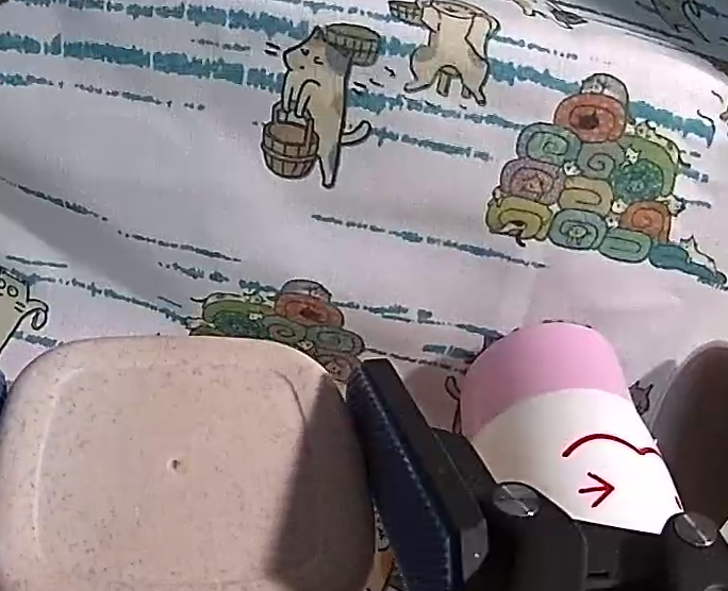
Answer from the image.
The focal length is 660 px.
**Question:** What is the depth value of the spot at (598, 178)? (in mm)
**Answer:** 213 millimeters.

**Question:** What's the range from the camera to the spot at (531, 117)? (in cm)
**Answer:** 20.0 centimeters.

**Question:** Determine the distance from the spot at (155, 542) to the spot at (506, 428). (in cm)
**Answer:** Around 13.1 centimeters, point to point.

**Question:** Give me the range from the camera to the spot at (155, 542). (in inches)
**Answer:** Around 3.6 inches.

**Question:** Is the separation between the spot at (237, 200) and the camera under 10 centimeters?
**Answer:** no

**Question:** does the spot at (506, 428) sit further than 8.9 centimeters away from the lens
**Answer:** yes

